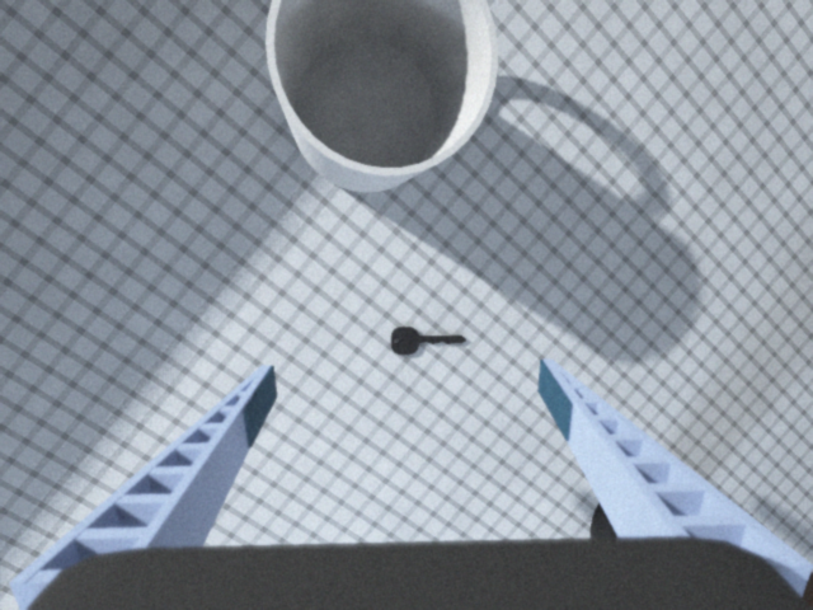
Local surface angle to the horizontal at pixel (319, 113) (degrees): 0
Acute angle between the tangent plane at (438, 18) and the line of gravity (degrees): 0
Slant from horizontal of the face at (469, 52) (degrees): 90
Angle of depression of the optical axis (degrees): 76
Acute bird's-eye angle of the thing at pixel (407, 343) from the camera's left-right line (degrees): 1
